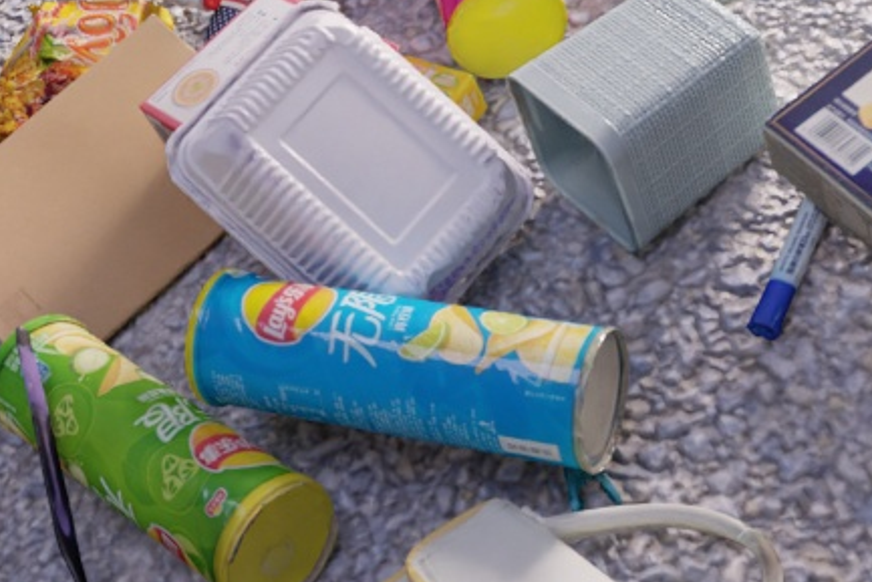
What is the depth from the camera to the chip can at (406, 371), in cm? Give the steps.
Edges: (188, 324), (624, 402)
Actual span parallel to the image plane ≈ 21.7 cm
Apparent span = √((624 - 188)² + (402 - 324)²) = 443 px
Focal length ≈ 1850 px
Distance from the camera = focal length · actual span / apparent span = 1850 · 21.7 / 443 = 90.6 cm
